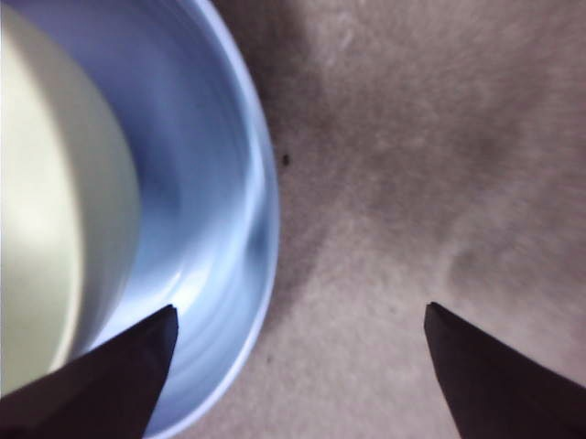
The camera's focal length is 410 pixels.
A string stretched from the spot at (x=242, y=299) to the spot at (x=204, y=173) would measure 4.8 cm.
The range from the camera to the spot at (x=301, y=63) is 13.9 cm.
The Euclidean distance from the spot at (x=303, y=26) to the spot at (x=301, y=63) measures 1.2 cm.
